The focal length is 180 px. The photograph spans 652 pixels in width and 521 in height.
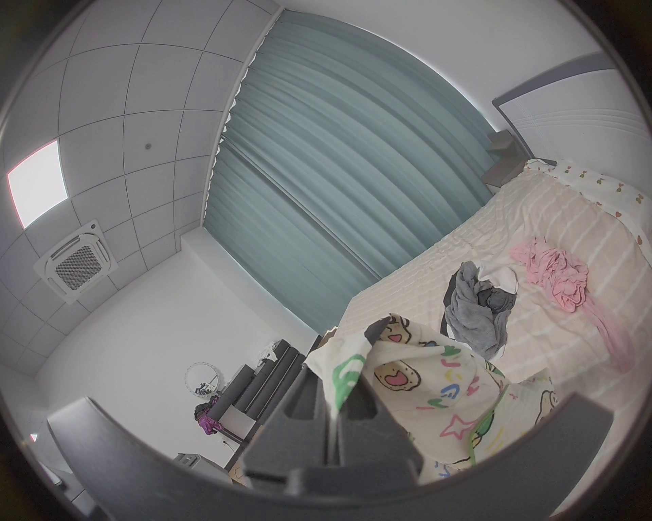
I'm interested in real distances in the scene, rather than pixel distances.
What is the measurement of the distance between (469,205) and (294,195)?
1625 mm

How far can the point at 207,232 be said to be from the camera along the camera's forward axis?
2.774 meters

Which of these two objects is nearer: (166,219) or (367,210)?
(367,210)

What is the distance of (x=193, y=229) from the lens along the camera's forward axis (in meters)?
2.632

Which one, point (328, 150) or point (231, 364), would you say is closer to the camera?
point (328, 150)

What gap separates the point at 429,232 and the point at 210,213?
3090 mm

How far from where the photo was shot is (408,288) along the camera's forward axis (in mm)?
1080

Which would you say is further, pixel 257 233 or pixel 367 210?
pixel 257 233

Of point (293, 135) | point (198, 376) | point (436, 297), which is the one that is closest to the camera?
point (436, 297)

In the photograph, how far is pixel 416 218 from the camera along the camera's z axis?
1.390 meters

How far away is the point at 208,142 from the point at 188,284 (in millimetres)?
2130

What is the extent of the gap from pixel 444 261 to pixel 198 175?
289.0 centimetres

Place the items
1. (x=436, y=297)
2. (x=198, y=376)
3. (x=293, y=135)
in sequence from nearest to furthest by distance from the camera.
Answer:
(x=436, y=297)
(x=293, y=135)
(x=198, y=376)

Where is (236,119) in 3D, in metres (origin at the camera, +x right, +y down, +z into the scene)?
(-1.016, -1.617, 1.540)

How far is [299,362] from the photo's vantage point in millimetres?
2448

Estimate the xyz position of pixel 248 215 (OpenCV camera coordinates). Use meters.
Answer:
(-1.016, -0.593, 2.168)

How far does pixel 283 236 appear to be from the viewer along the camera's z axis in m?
2.086

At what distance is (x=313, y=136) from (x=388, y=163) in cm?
71.2

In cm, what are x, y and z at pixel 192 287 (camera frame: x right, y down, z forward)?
(-216.1, 43.1, 240.8)

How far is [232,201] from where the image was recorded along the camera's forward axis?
85.60 inches

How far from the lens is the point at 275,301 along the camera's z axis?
282.1cm

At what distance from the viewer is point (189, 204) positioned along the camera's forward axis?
7.069 feet

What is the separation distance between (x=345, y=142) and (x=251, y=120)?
1106 mm
